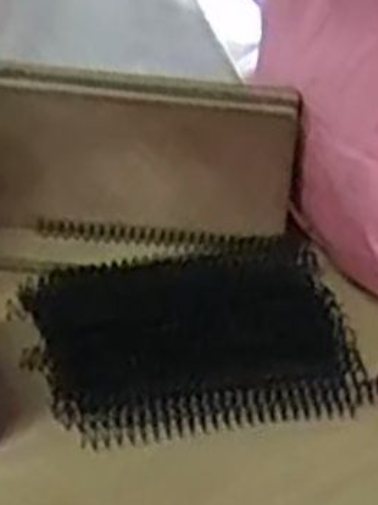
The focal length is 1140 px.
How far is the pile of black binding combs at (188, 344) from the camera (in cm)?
64.8
